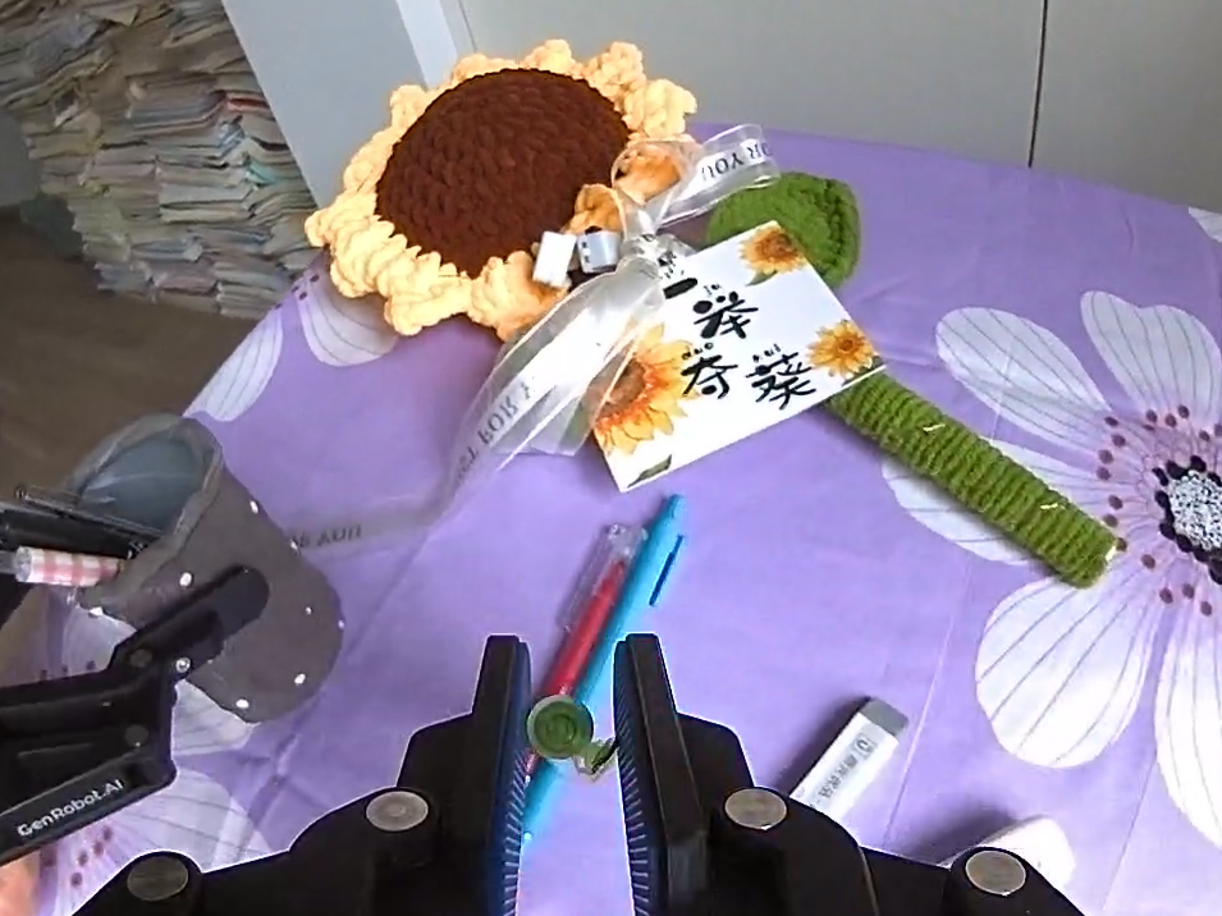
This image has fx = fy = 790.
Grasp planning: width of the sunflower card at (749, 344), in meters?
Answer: Around 0.100 meters.
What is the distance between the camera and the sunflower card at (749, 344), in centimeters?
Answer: Around 29.6 centimeters.
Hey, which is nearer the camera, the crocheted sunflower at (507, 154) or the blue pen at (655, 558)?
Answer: The blue pen.
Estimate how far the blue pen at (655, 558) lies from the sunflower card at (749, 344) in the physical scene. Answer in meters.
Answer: Around 0.091 meters.
